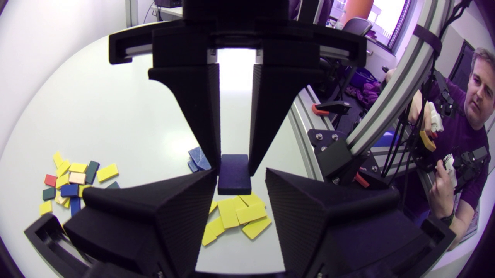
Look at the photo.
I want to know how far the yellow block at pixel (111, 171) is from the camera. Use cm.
22.4 cm.

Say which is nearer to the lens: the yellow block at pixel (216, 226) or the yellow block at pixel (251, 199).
The yellow block at pixel (216, 226).

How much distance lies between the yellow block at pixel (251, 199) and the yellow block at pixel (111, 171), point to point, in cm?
23.1 cm.

